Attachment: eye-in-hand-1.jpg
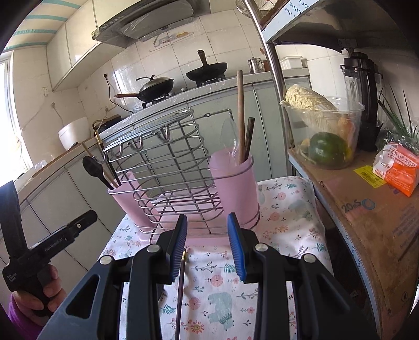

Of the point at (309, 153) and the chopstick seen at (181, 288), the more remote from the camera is the point at (309, 153).
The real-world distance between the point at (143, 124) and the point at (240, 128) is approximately 92.9 centimetres.
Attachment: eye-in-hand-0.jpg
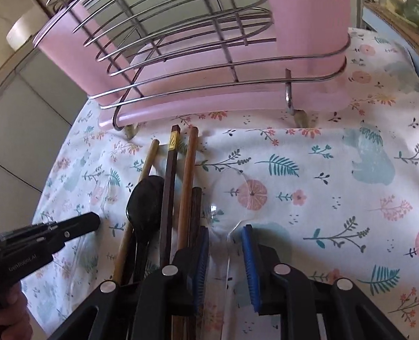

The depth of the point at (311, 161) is 13.6 centimetres.
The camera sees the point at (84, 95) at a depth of 90.2 centimetres.
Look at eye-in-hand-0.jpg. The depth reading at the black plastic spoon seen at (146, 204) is 15.3 centimetres.
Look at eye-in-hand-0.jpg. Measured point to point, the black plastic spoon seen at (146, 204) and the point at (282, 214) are 10.1 centimetres apart.
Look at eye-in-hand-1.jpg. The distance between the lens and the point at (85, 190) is 83.5 centimetres.
